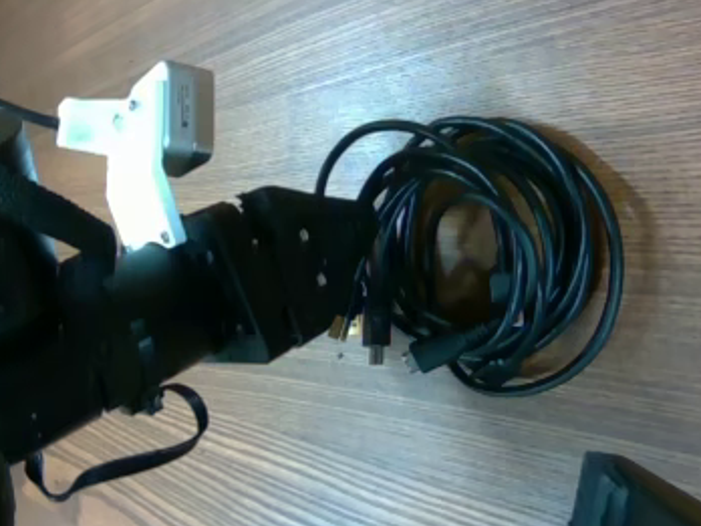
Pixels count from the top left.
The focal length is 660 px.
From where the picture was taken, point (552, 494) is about 32 cm away.
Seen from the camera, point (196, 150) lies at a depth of 27 cm.
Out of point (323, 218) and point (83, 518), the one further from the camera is point (83, 518).
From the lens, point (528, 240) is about 28 cm away.
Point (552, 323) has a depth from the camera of 30 cm.
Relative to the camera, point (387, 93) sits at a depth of 37 cm.
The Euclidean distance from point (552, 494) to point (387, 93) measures 22 cm.
